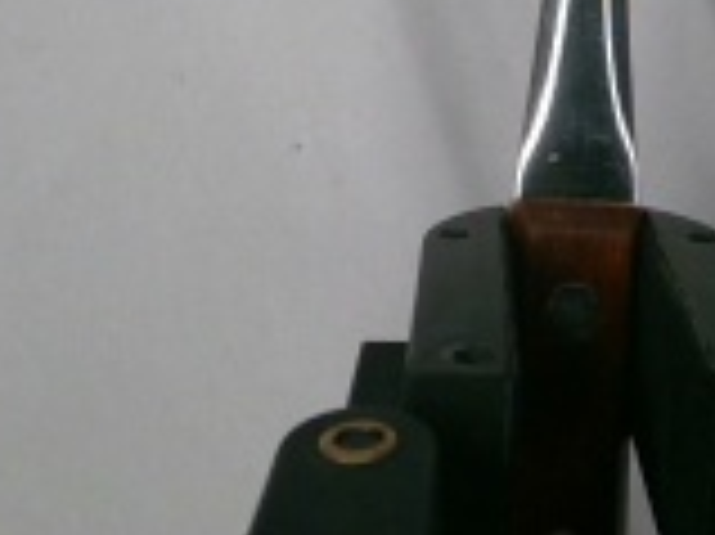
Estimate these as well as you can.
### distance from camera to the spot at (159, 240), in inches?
5.7 in

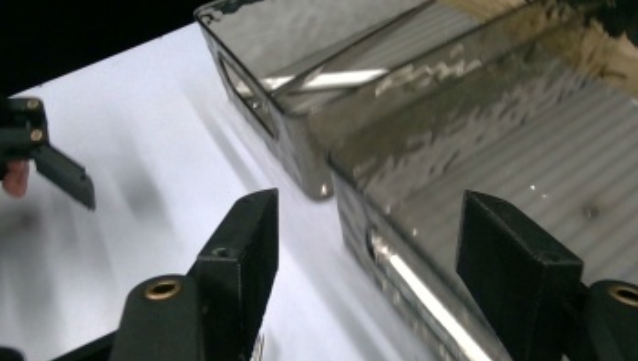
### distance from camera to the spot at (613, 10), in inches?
9.9 in

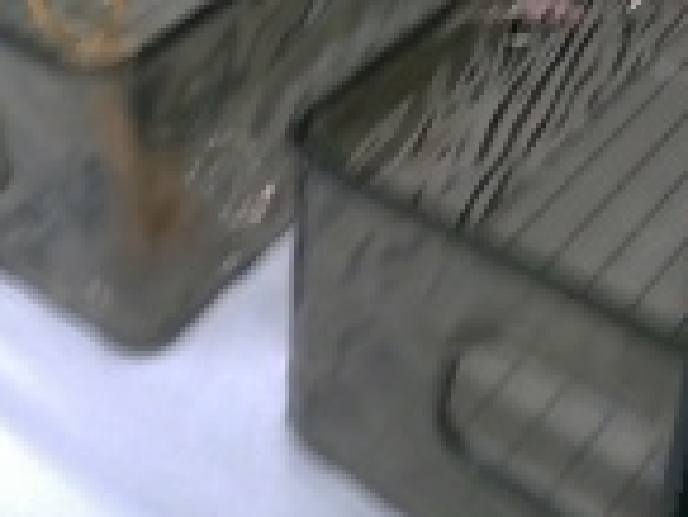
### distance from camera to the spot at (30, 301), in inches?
9.1 in

